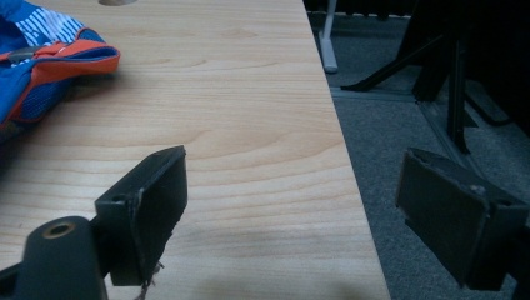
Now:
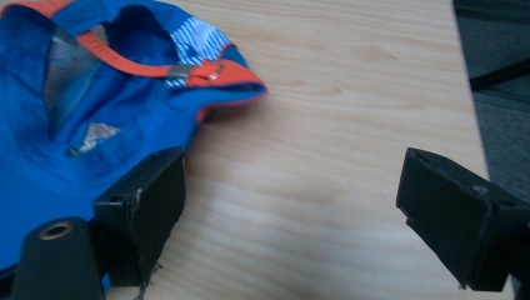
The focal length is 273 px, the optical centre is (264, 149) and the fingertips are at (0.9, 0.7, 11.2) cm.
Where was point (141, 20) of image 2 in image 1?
out of view
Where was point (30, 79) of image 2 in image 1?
out of view
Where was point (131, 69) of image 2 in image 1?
out of view
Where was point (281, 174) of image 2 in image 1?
[146, 128]
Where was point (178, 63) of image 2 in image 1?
[25, 48]
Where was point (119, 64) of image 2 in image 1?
out of view
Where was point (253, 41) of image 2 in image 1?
[122, 36]
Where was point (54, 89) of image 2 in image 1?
out of view
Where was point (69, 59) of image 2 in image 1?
out of view
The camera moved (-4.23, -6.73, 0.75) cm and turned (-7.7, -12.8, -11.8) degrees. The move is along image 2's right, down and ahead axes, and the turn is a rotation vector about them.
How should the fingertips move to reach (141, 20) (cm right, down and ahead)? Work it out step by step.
In image 1: out of view, so can't triangulate
Estimated depth: about 23.5 cm
Right of the camera = (x - centre x) * depth / focal length = (141 - 264) * 23.5 / 273 = -10.6 cm
Down from the camera = (y - centre y) * depth / focal length = (20 - 149) * 23.5 / 273 = -11.1 cm
Offset = (right, down, depth) - fingertips = (-10.6, -11.1, 23.5) - (0.9, 0.7, 11.2) = (-11.5, -11.8, 12.3) cm
Would closing now pinch that exact spot? no
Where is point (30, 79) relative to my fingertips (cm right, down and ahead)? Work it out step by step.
In image 1: out of view, so can't triangulate
Estimated depth: about 20.2 cm
Right of the camera: about -17.5 cm
Down from the camera: about -5.3 cm
Offset = (right, down, depth) - fingertips = (-17.5, -5.3, 20.2) - (0.9, 0.7, 11.2) = (-18.4, -6.0, 9.0) cm
Would closing now pinch that exact spot? no
